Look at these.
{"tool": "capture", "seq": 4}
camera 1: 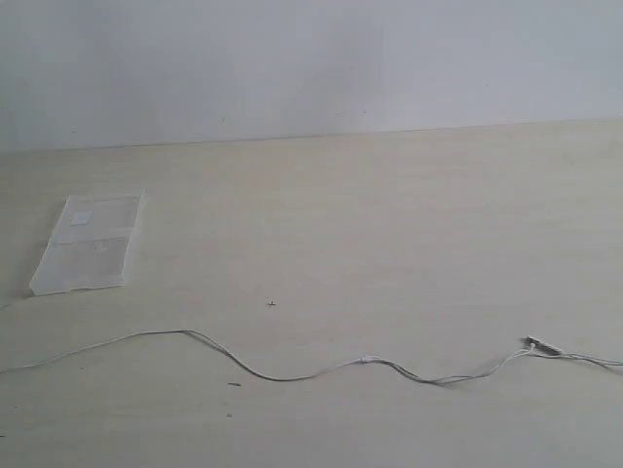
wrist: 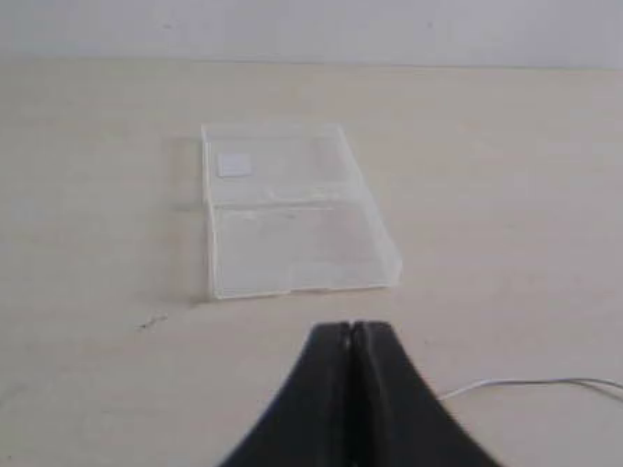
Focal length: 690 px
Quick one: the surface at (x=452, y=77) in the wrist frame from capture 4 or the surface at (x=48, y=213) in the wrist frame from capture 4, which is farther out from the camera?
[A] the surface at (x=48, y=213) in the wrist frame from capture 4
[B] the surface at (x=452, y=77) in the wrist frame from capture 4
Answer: B
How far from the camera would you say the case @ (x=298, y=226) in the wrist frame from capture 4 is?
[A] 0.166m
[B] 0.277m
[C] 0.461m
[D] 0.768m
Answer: C
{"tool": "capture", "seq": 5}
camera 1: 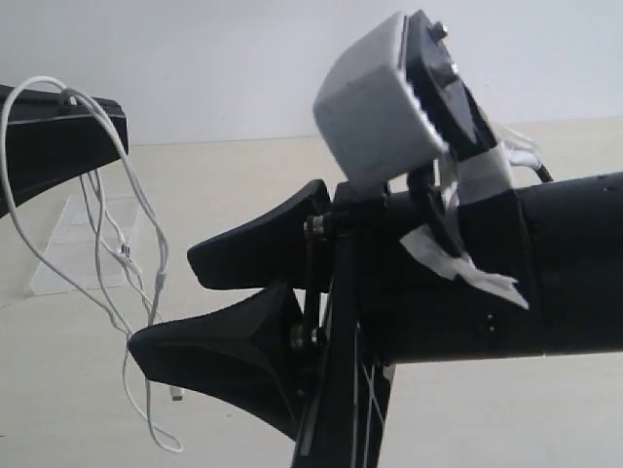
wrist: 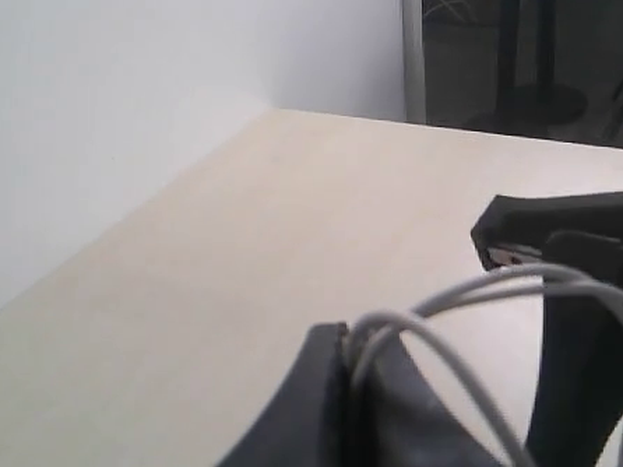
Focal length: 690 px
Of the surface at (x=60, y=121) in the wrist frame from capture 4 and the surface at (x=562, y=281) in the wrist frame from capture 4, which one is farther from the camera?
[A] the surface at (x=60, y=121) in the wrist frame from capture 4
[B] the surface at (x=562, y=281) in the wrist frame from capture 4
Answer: A
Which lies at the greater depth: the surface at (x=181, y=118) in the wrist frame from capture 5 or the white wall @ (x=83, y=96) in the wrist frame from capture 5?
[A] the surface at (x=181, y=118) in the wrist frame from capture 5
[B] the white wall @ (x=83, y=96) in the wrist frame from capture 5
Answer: A
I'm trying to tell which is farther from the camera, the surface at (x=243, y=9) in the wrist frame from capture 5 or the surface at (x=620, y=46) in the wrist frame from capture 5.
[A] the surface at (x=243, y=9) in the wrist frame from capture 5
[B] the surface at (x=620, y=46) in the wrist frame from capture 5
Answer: B
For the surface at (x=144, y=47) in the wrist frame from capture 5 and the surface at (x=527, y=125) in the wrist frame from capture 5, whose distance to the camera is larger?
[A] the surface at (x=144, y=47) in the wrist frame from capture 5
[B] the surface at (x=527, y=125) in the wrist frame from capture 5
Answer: B
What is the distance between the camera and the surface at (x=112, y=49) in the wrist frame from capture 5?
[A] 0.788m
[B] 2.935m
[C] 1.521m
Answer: A
